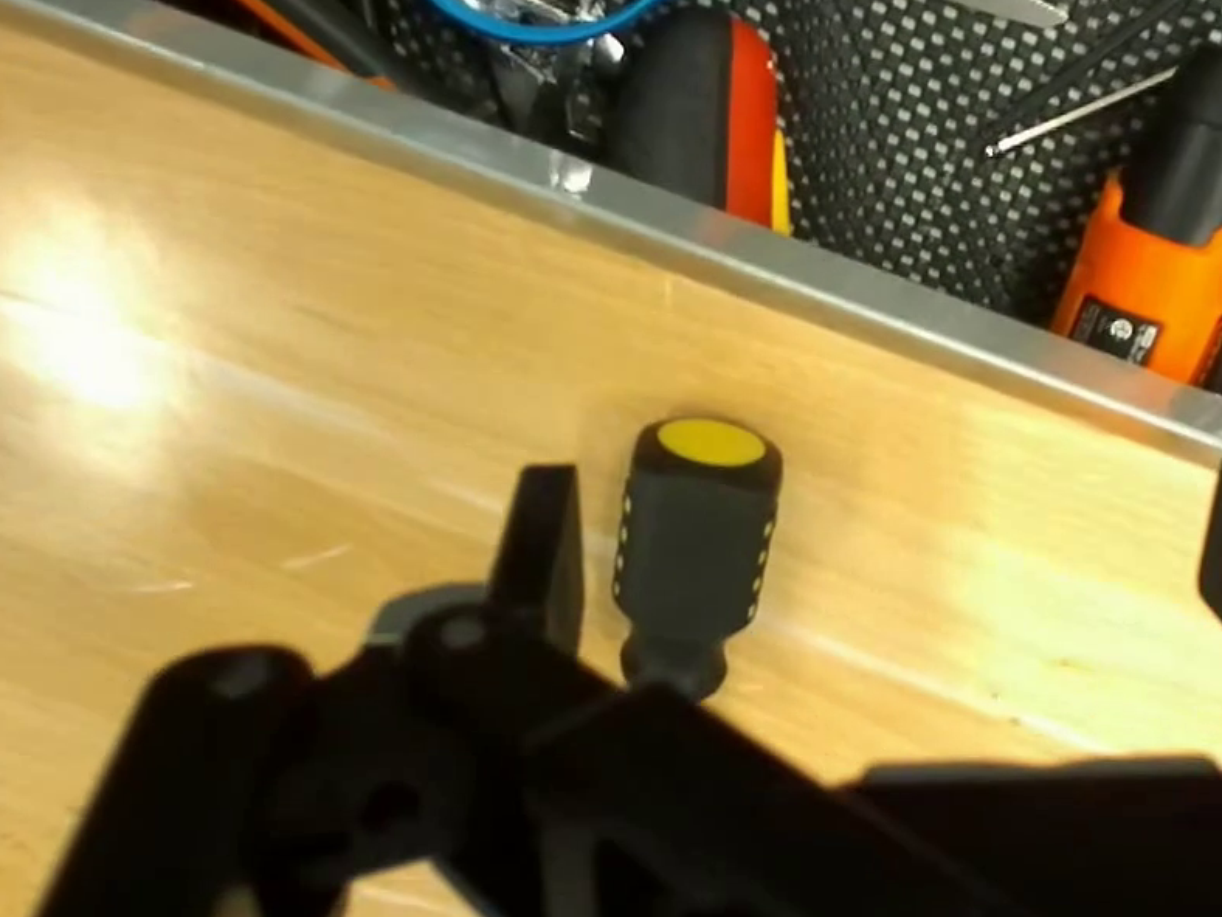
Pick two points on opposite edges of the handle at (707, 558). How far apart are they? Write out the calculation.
Actual span: about 3.1 cm
Opposite edges: (619, 540), (765, 570)
Apparent span = sqrt((765 - 619)^2 + (570 - 540)^2) = 149 px
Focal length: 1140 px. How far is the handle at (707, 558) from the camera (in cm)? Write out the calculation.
Distance = focal length * actual span / apparent span = 1140 * 3.1 / 149 = 23.7 cm
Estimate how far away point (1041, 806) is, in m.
0.090
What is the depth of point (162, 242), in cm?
24.9
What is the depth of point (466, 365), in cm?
25.4
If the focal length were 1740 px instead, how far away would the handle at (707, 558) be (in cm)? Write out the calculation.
Distance = focal length * actual span / apparent span = 1740 * 3.1 / 149 = 36.2 cm
